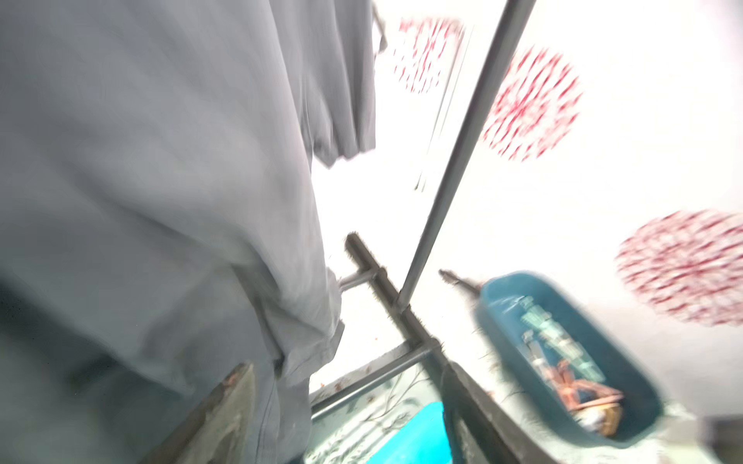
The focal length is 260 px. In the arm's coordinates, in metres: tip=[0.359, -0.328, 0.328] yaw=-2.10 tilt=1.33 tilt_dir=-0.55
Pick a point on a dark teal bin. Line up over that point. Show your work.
Dark teal bin: at (504, 327)
Spot straight below the gripper: below the picture
Gap right in the picture ≈ 0.273 m
Gap up in the picture ≈ 0.184 m
Picture right, in the arm's axes = (cos(yaw), sin(yaw)) = (cos(-2.10), sin(-2.10)) = (-0.505, -0.863)
Picture up, in the arm's axes = (-sin(yaw), cos(yaw)) = (0.863, -0.505)
Move = gap right * picture right + gap up * picture up = 0.273 * (-0.505, -0.863) + 0.184 * (0.863, -0.505) = (0.021, -0.329) m
Target = tip + move = (0.359, -0.328) + (0.021, -0.329) = (0.380, -0.657) m
Length of the move = sqrt(0.021^2 + (-0.329)^2) = 0.330 m
Lined up already (within 0.02 m)? 0.330 >= 0.02, so no
